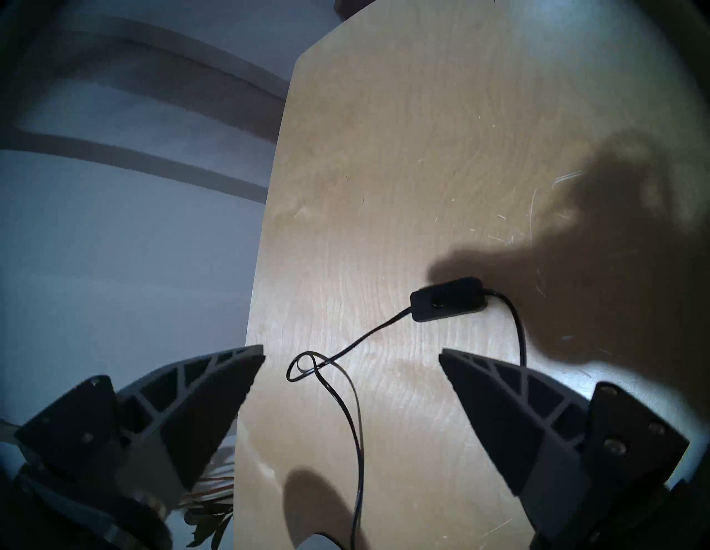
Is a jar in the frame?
no
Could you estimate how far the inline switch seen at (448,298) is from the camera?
Approximately 20.2 cm.
